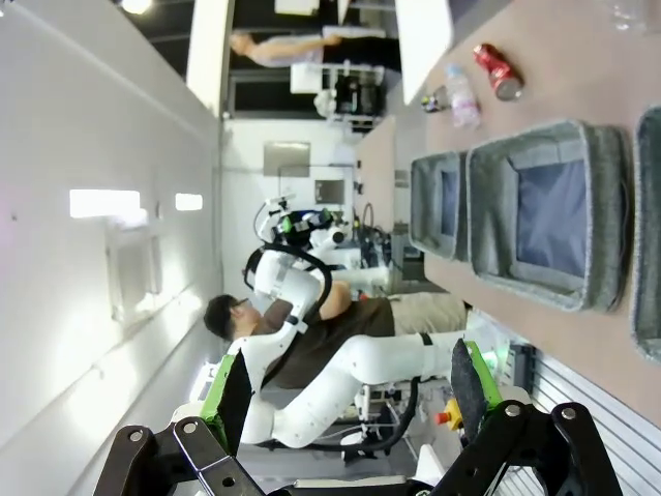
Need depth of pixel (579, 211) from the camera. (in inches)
About 17.0 in
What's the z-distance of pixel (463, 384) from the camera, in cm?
About 12.2 cm
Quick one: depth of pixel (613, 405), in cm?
About 47.2 cm
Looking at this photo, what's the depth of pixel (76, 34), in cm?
About 176.5 cm
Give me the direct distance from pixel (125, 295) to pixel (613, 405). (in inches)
About 118.7 in
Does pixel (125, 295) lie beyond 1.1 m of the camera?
Yes
